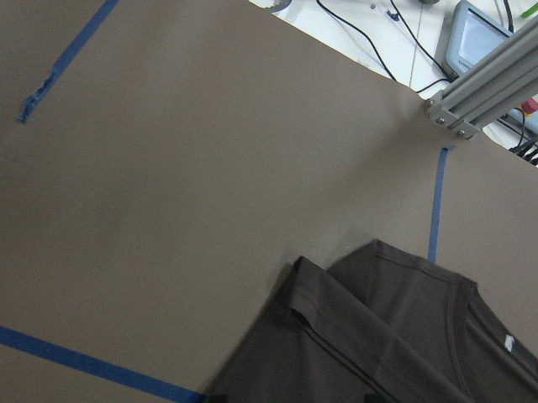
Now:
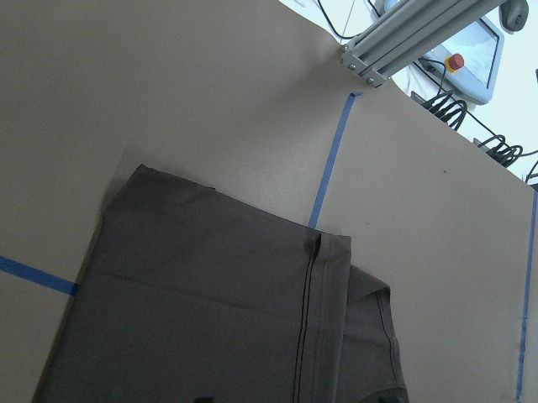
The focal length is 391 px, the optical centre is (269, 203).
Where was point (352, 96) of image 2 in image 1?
[445, 150]
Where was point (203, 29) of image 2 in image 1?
[289, 97]
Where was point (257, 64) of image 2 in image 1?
[346, 126]
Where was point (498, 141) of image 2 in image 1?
out of view
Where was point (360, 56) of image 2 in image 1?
[450, 109]
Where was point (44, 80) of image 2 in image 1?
[142, 162]
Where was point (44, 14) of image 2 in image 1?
[139, 97]
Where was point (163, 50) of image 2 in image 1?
[254, 122]
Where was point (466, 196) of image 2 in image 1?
out of view
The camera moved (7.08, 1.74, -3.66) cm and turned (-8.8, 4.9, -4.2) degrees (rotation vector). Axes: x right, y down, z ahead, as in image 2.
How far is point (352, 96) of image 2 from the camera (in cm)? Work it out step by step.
Match in image 1: (445, 150)
Lens distortion: small
With the camera's turn undone = (445, 150) rotated by (8.8, -4.9, 4.2) degrees = (416, 102)
Shift in x = 416 - 352 = 64 px
Pixels from centre = 416 - 269 = 147 px
Depth = (focal length · move right - pixels from centre · move ahead) / shift = (391 · 7.08 - 147 · (-3.66)) / 64 = (2768.28 - (-538.02)) / 64 = 3306.3 / 64 = 51.7 cm
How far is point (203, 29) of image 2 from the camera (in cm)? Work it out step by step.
Match in image 1: (289, 97)
Lens distortion: small
With the camera's turn undone = (289, 97) rotated by (8.8, -4.9, 4.2) degrees = (266, 30)
Shift in x = 266 - 203 = 63 px
Pixels from centre = 266 - 269 = -3 px
Depth = (focal length · move right - pixels from centre · move ahead) / shift = (391 · 7.08 - (-3) · (-3.66)) / 63 = (2768.28 - 10.98) / 63 = 2757.3 / 63 = 43.8 cm
